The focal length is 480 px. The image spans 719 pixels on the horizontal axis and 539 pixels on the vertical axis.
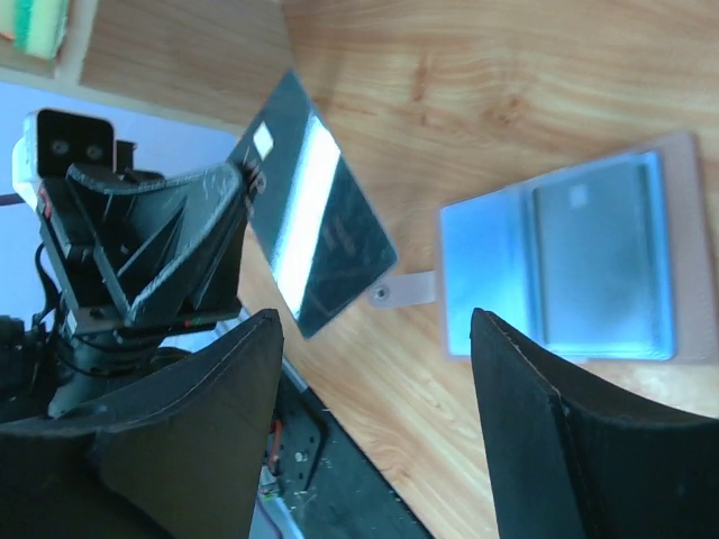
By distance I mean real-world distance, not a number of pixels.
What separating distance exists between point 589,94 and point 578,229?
0.074 m

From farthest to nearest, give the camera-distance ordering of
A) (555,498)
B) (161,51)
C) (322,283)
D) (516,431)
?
(161,51) > (322,283) > (516,431) > (555,498)

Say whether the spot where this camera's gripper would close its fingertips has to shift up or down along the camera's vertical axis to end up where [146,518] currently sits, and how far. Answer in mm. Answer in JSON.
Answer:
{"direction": "down", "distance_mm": 16}

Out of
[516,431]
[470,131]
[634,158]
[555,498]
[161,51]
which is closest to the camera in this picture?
[555,498]

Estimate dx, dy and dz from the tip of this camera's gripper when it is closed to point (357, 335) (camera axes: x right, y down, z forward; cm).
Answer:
(0.0, 3.7, 24.8)

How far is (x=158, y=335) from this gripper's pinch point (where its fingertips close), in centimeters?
12.9

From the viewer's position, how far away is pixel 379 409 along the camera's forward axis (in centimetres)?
37.1

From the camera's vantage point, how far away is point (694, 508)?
4.6 cm

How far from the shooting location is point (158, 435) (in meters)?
0.068

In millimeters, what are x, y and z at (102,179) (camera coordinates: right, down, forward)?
(-128, -45, 242)

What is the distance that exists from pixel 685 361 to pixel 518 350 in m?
0.148

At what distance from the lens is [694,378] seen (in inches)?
8.01

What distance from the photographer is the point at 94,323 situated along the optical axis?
211mm

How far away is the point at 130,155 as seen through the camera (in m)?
0.307

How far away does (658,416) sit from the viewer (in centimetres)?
6.7

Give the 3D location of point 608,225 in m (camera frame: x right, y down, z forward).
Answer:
(0.120, -0.021, 0.227)

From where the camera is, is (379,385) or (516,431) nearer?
(516,431)

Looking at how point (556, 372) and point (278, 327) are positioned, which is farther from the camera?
point (278, 327)

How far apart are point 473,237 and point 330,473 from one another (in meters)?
0.244

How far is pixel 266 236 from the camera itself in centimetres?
19.2

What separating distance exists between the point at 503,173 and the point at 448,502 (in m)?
0.213

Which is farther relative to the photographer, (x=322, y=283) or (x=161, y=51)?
(x=161, y=51)

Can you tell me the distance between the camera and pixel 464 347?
0.988ft

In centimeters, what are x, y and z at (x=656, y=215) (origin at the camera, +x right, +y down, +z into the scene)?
(13.5, -2.5, 21.2)

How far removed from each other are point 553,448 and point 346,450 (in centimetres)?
34.6

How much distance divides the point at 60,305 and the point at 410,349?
218 mm

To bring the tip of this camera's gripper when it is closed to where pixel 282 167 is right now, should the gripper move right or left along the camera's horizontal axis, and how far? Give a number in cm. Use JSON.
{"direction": "left", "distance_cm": 2.8}
